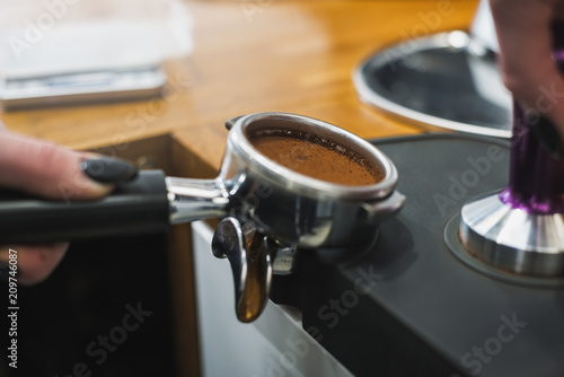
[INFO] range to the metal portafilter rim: 38.5 centimetres
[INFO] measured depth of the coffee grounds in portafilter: 42.3 centimetres
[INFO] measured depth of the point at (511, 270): 40.1 centimetres
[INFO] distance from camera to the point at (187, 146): 55.5 centimetres
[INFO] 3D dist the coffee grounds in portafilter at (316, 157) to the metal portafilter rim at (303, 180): 4.0 centimetres
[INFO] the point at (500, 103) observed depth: 62.0 centimetres
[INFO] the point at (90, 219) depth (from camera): 38.3 centimetres
